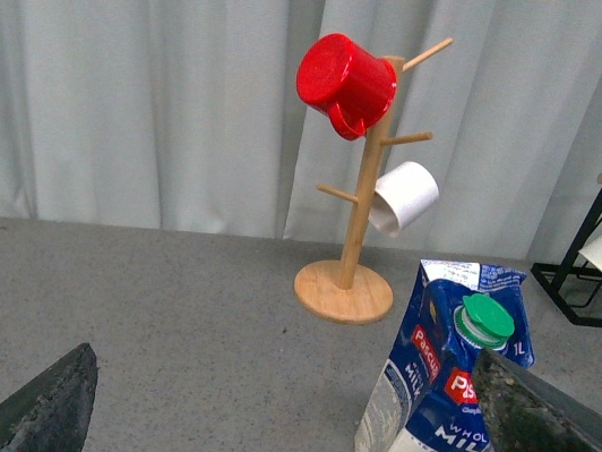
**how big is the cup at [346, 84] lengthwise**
92 mm

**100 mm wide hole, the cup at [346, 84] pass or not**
Yes

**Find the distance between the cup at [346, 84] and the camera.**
395 mm

